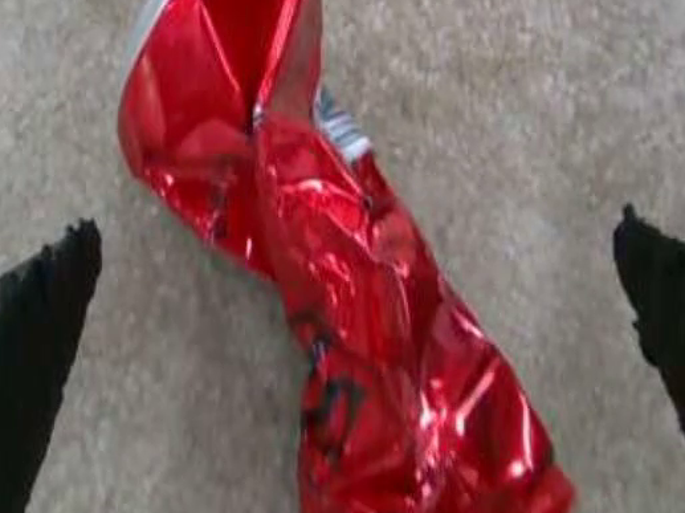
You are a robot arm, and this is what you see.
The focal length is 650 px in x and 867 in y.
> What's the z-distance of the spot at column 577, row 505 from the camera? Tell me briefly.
It's roughly 19.5 cm from the lens.
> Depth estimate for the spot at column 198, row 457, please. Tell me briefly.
I'd estimate 16.0 cm.
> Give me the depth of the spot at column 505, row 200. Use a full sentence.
The camera is 19.5 cm from the spot at column 505, row 200.
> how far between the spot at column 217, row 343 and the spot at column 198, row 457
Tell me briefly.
Just about 2.2 cm.
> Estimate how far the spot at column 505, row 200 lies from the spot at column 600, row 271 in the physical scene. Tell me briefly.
~3.6 cm
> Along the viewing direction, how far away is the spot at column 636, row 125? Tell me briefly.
It's 21.3 cm away.
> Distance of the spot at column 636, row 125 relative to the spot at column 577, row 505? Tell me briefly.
About 9.2 cm apart.
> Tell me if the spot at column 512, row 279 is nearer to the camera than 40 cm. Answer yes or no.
Yes.
